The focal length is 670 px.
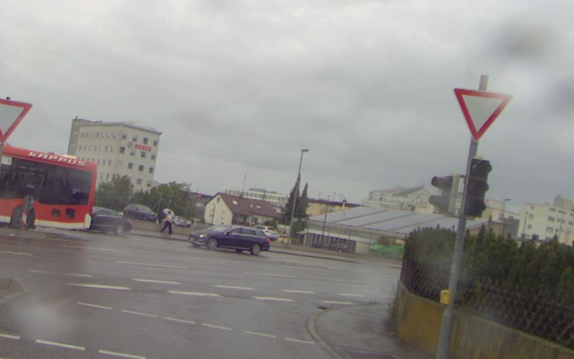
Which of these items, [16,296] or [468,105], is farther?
[468,105]

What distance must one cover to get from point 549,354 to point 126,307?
6.33 metres

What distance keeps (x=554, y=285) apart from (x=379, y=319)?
26.4ft

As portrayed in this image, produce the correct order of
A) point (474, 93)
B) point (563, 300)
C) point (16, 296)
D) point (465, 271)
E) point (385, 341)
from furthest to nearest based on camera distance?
1. point (385, 341)
2. point (465, 271)
3. point (474, 93)
4. point (16, 296)
5. point (563, 300)

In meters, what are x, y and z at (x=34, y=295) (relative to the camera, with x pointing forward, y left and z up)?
(10.32, 4.09, -1.81)

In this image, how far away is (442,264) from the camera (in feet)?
40.6

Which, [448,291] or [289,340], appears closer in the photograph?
[289,340]

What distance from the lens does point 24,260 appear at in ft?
51.3

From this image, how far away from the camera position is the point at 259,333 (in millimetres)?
11190

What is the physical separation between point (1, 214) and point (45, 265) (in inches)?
404

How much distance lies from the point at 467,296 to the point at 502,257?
911 millimetres

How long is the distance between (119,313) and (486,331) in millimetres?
5452

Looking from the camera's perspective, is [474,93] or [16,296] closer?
[16,296]

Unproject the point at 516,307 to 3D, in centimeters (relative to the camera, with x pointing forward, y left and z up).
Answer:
(1032, -322, -179)

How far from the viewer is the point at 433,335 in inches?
472

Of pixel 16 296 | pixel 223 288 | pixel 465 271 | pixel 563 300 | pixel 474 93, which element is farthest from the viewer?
pixel 223 288

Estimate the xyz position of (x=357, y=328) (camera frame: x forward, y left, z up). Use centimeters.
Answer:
(1453, -142, -302)

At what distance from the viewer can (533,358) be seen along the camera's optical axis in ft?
29.4

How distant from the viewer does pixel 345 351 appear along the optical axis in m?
11.0

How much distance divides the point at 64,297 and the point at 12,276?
0.98 metres

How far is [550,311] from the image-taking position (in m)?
8.96

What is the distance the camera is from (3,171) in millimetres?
26990

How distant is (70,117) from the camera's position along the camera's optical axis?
36.3ft
